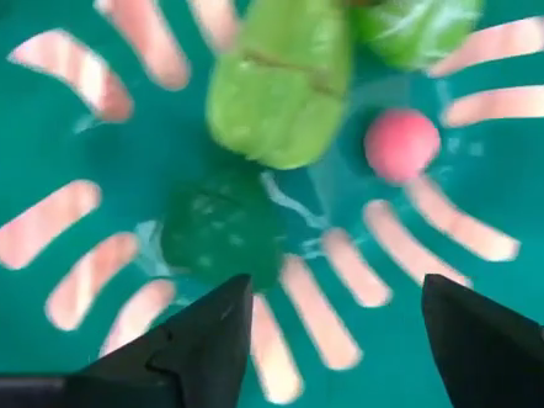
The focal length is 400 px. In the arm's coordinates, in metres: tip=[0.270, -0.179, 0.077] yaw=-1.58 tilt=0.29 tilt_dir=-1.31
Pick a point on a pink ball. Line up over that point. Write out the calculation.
Pink ball: pixel (403, 137)
Where the gripper would land: (279, 216)
Error right in the image ≈ 0.052 m
Error up in the image ≈ 0.037 m
Image right, in the arm's axes = (cos(yaw), sin(yaw)) = (cos(-1.58), sin(-1.58)) = (-0.009, -1.000)
Image up, in the arm's axes = (-sin(yaw), cos(yaw)) = (1.000, -0.009)
Move = error right · image right + error up · image up = 0.052 · (-0.009, -1.000) + 0.037 · (1.000, -0.009) = (0.037, -0.052) m
Target = tip + move = (0.270, -0.179) + (0.037, -0.052) = (0.307, -0.231) m
Length of the move = √(0.037² + (-0.052)²) = 0.064 m
Lined up already (within 0.02 m)? 0.064 ≥ 0.02, so no
